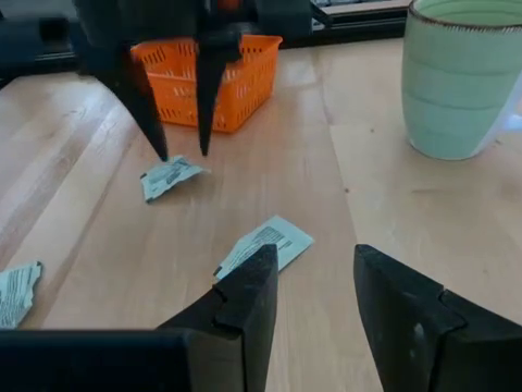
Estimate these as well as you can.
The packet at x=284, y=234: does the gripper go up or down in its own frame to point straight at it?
It's down in the gripper's frame.
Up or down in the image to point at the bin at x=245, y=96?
Looks like up.
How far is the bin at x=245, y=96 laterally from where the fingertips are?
My estimate is 4.3cm left.
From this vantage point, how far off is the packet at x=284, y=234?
23.0cm or so.
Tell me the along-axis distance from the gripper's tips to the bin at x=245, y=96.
Approx. 23.9cm.
